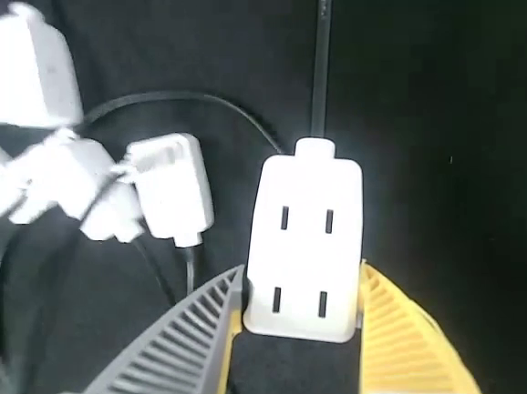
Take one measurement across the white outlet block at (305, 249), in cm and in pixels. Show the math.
Physical size ≈ 6.3 cm
Edge pixels: (298, 338), (316, 138)
Apparent size = sqrt((316 - 298)^2 + (338 - 138)^2) = 201 px
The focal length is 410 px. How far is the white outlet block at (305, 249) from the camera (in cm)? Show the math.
Distance = focal length * physical size / apparent size = 410 * 6.3 / 201 = 12.9 cm
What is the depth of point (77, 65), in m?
0.213
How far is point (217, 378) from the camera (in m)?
0.092
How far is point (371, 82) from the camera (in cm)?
20.2
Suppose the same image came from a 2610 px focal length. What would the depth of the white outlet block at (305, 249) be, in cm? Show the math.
Distance = focal length * physical size / apparent size = 2610 * 6.3 / 201 = 81.8 cm
